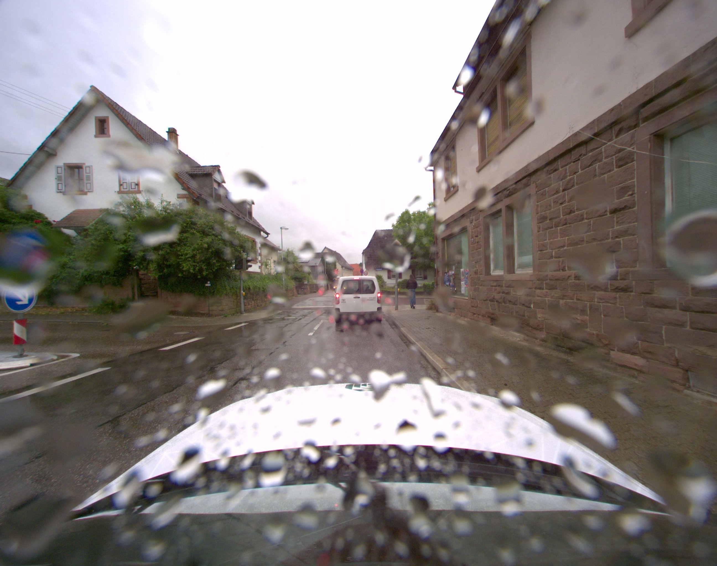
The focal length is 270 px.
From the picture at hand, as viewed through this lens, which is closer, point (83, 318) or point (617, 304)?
point (617, 304)

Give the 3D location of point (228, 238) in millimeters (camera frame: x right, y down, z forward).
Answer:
(-6046, -1900, 11989)

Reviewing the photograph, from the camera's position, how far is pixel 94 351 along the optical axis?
20.1 ft

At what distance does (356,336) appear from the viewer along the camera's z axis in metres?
9.70

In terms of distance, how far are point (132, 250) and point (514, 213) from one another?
1328 centimetres

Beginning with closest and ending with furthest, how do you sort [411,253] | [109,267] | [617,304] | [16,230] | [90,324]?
[617,304]
[90,324]
[109,267]
[16,230]
[411,253]

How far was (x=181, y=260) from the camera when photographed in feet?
36.4

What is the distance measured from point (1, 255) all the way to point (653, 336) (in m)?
21.6

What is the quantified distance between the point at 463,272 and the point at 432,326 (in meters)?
2.56

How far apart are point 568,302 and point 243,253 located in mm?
12066

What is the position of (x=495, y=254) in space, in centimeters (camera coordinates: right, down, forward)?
(366, -73, 741)

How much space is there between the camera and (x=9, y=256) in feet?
38.4

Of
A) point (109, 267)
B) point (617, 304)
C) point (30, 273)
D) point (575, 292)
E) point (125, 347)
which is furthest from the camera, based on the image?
point (30, 273)

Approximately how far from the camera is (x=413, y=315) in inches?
441

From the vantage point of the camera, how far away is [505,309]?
21.4 ft

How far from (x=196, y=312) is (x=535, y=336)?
44.7ft

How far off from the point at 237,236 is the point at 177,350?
605cm

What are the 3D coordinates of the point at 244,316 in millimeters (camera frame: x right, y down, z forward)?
(-5868, 1704, 13179)

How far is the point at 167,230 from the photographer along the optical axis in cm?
1134

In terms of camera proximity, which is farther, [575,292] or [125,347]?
[125,347]

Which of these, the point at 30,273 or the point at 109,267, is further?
the point at 30,273

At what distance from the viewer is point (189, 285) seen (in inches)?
502

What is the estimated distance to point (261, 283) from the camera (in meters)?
18.2
